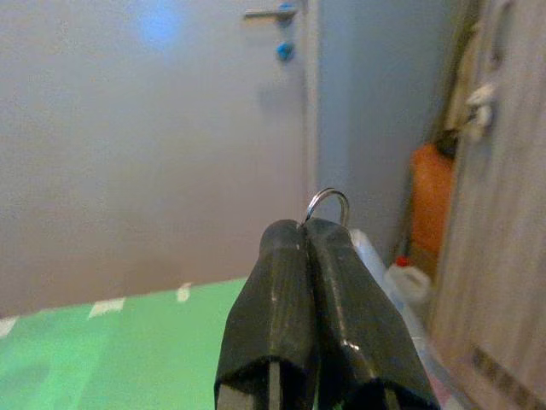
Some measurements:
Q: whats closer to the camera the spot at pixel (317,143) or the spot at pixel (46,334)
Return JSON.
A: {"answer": "spot at pixel (46,334)"}
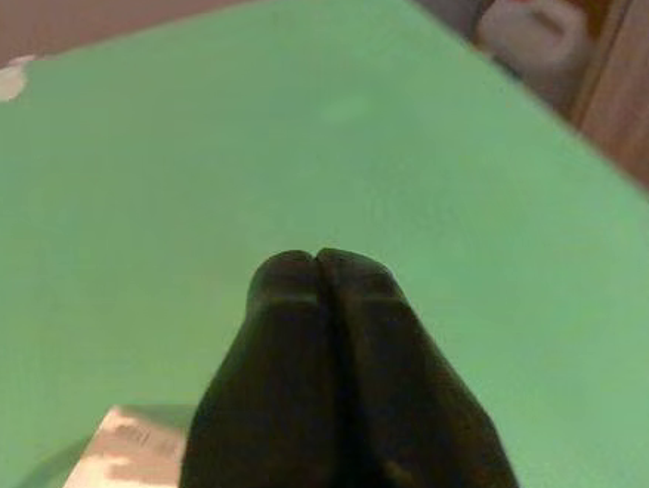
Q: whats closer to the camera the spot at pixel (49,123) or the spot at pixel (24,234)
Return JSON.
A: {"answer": "spot at pixel (24,234)"}
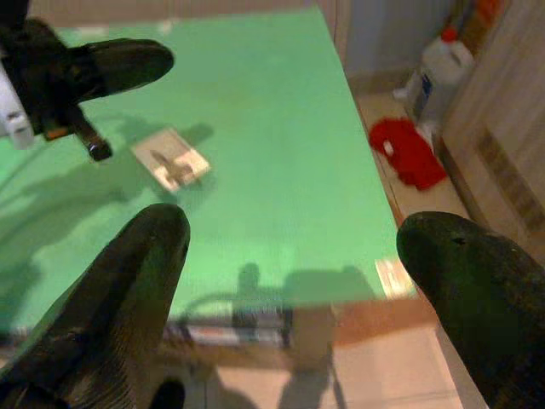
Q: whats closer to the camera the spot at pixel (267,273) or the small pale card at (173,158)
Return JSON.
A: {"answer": "spot at pixel (267,273)"}
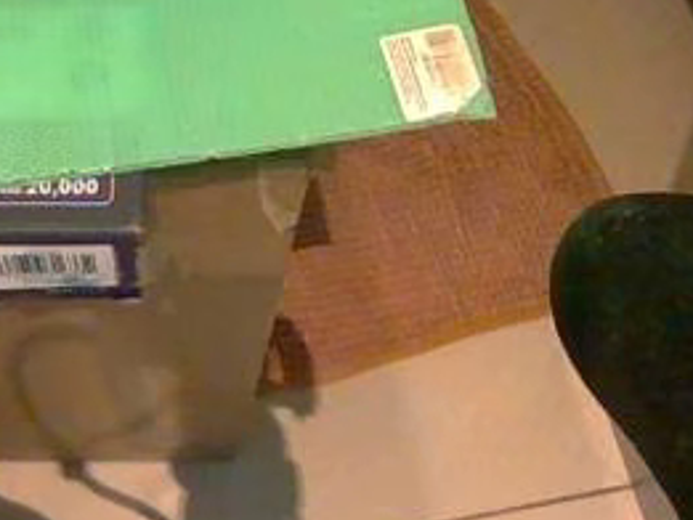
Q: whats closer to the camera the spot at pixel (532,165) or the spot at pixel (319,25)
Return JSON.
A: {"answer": "spot at pixel (319,25)"}
